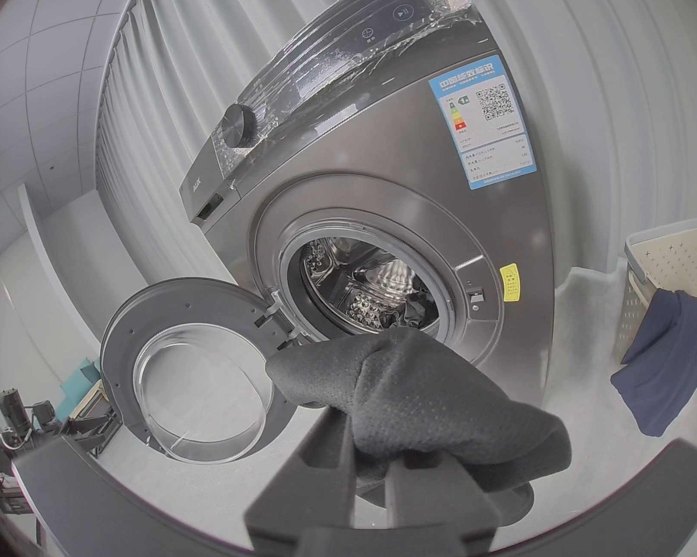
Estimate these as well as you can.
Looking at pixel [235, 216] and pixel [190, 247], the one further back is pixel [190, 247].
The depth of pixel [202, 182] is 344 mm.
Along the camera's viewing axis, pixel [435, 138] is 172 mm out.
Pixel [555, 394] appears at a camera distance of 407 mm.
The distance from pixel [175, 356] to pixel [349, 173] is 455 mm.
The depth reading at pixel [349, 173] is 235 mm.
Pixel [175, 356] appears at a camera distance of 366 mm.
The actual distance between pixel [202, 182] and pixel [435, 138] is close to 390 mm.
